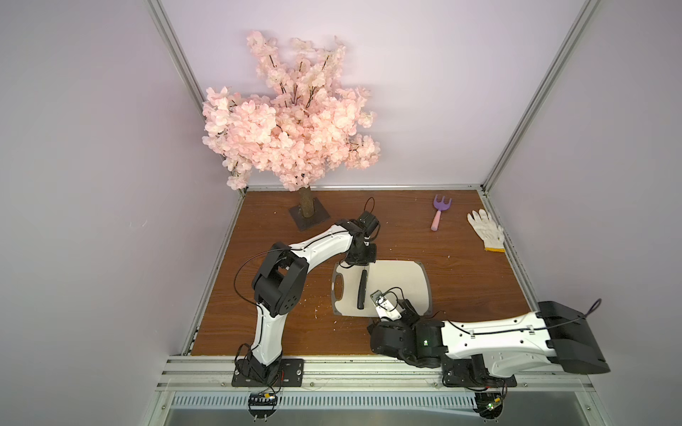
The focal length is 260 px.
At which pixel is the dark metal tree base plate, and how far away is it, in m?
(320, 215), 1.139 m
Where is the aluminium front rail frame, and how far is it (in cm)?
(389, 392), 72.4 cm
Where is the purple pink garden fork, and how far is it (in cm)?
(440, 206), 114.7 cm
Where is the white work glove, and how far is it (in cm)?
(492, 235), 105.2 cm
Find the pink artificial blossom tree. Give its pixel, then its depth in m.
(294, 130), 0.735 m
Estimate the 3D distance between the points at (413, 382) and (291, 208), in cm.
79.2
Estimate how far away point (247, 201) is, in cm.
120.2
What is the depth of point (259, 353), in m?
0.62
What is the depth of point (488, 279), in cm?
93.8
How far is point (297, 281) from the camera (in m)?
0.51
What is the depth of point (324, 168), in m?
0.89
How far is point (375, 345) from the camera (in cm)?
56.8
